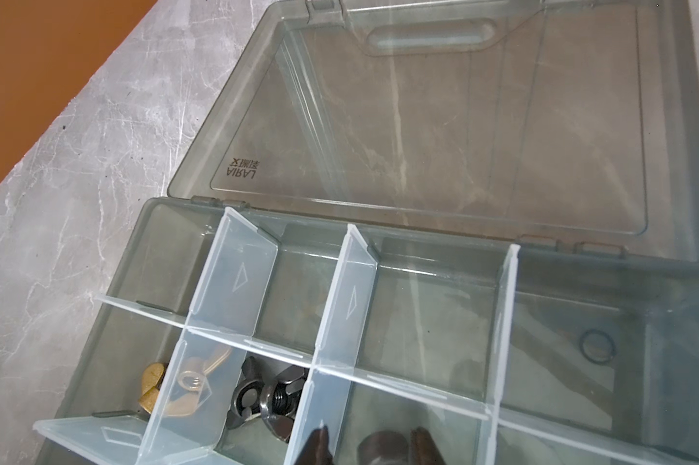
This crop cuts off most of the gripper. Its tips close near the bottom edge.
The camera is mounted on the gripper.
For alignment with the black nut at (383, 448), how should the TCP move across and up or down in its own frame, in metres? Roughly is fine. The in-plane displacement from the gripper axis to the black nut at (383, 448) amounts to 0.01 metres right and 0.06 metres down.
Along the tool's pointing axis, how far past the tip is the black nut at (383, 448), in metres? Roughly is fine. The along-axis distance from the fingertips to the black nut at (383, 448) works out to 0.04 metres.
